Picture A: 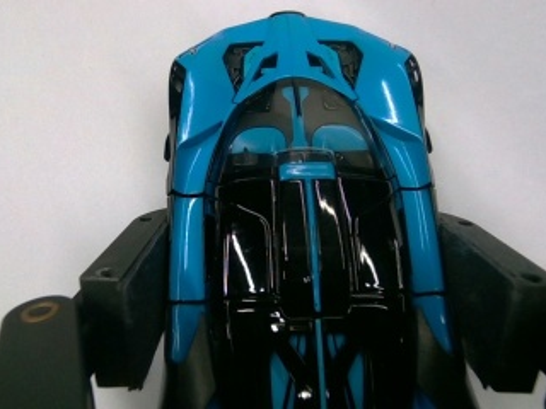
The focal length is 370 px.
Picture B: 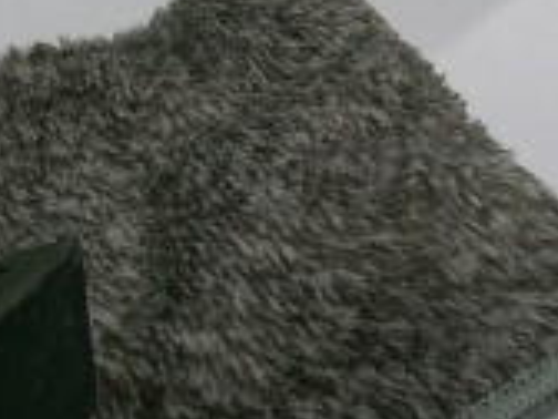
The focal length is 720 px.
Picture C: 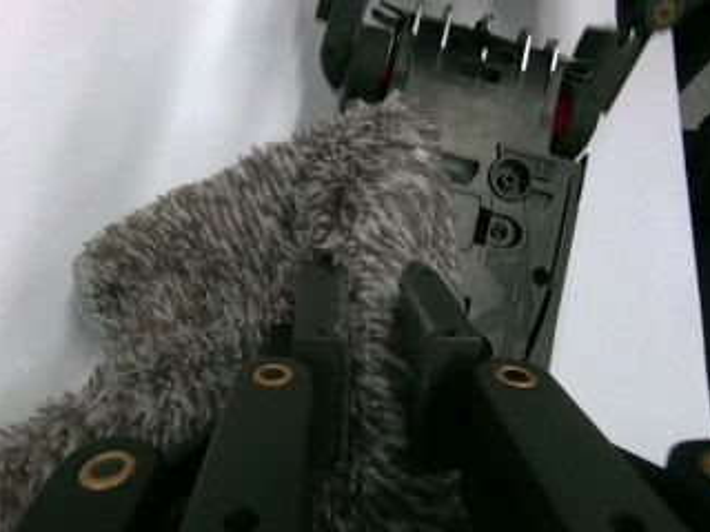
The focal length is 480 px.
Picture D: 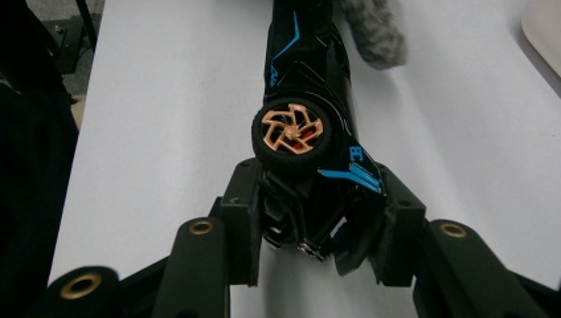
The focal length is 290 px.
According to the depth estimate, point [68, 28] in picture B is 9 inches from the camera.
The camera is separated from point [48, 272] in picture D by 7 inches.
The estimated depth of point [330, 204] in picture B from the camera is 5 inches.
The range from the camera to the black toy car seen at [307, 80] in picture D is 3 inches.
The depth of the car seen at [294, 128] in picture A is 3 inches.
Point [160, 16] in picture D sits 8 inches from the camera.
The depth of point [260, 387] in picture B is 4 inches.
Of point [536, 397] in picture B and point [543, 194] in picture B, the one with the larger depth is point [543, 194] in picture B.
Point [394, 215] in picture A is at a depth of 3 inches.
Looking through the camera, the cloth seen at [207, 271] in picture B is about 5 inches away.
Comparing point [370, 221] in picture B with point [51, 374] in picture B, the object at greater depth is point [370, 221] in picture B.
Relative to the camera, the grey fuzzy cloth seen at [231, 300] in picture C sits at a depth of 4 inches.
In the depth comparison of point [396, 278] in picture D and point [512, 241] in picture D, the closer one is point [396, 278] in picture D.
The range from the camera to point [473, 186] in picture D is 6 inches.
